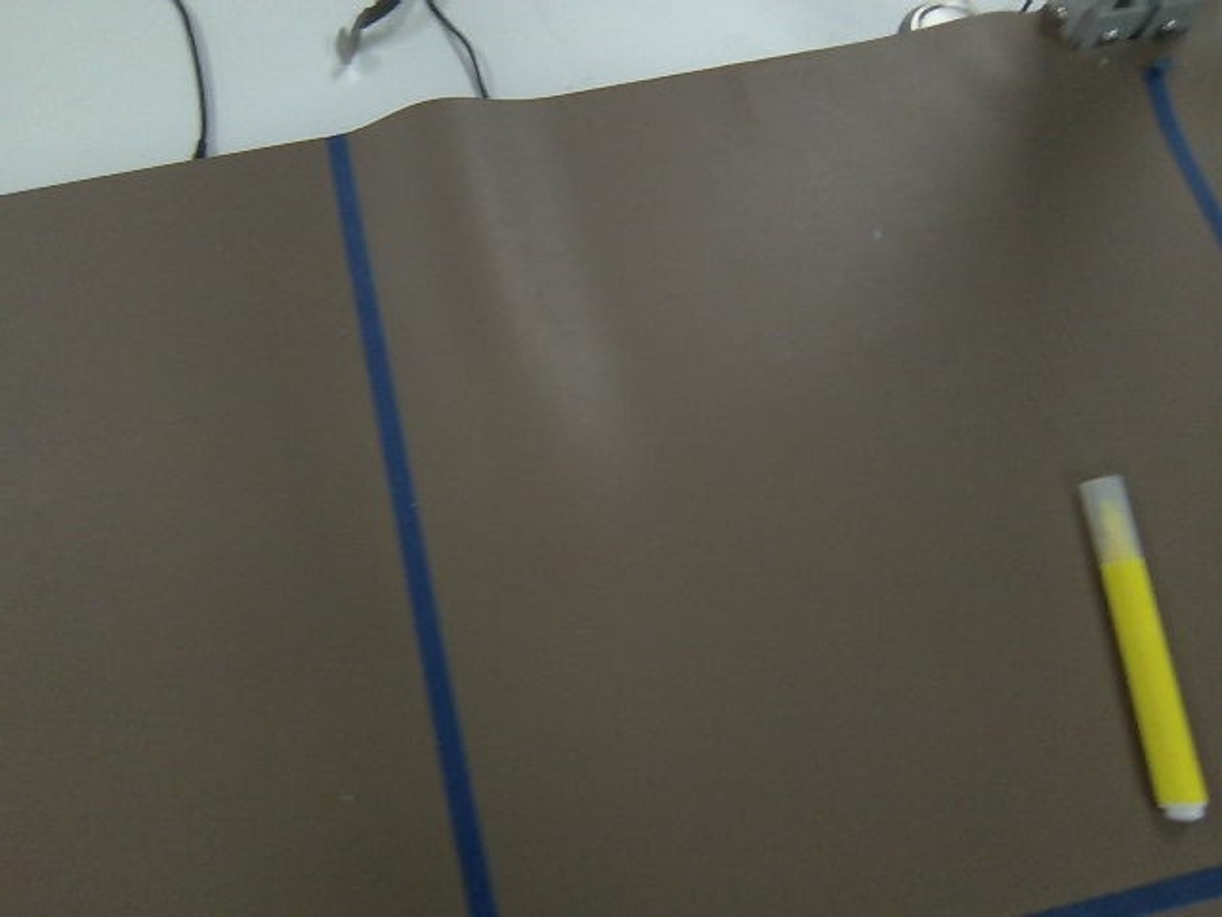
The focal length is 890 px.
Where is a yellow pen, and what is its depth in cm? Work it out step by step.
Pixel: (1180, 797)
Opposite edges: (1101, 477), (1187, 820)
Span in the image = √((1187 - 1101)² + (820 - 477)²) = 354 px
Actual span ≈ 13.5 cm
Depth = focal length · actual span / span in the image = 890 · 13.5 / 354 = 33.9 cm
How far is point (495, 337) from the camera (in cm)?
39.2
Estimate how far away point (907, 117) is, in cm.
43.1
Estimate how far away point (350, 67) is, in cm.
56.6
